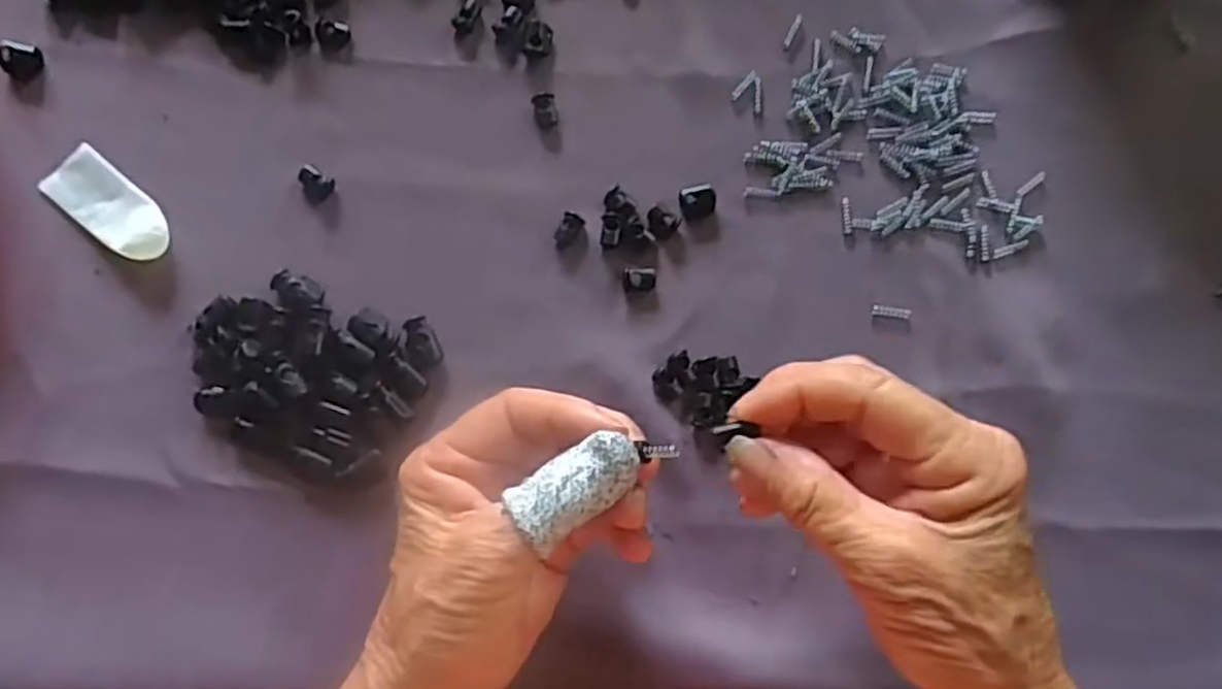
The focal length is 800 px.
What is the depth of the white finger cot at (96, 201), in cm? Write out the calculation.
Edge pixels: (60, 164), (164, 254)
Actual span ≈ 5.6 cm
Span in the image = √((164 − 60)² + (254 − 164)²) = 138 px
Depth = focal length × actual span ÷ span in the image = 800 × 5.6 ÷ 138 = 32.5 cm
